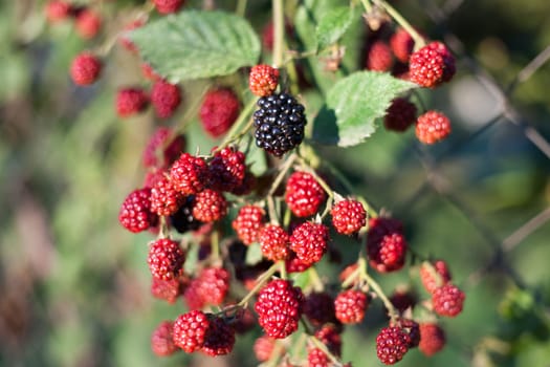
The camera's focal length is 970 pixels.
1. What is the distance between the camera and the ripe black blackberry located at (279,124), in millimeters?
It's 302 mm away.
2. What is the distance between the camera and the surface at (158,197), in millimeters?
It's 309 mm away.
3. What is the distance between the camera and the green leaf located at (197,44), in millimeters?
It's 362 mm away.
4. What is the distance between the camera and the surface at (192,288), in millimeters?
It's 346 mm away.
